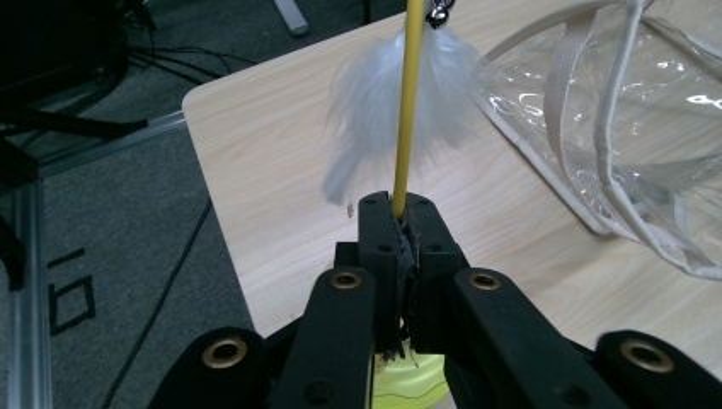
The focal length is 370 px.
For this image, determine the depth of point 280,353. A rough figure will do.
Somewhere near 68 millimeters.
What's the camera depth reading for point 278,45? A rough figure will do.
Depth: 1368 millimeters.
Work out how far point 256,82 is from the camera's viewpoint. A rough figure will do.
Depth: 414 millimeters.
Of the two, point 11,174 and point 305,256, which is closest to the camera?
That would be point 305,256.
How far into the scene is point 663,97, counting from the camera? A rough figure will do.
Looks like 379 millimeters.
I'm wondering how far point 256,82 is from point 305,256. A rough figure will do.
approx 217 millimeters
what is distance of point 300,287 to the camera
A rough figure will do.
Estimated at 305 millimeters.
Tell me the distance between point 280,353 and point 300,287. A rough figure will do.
Best guess: 243 millimeters.
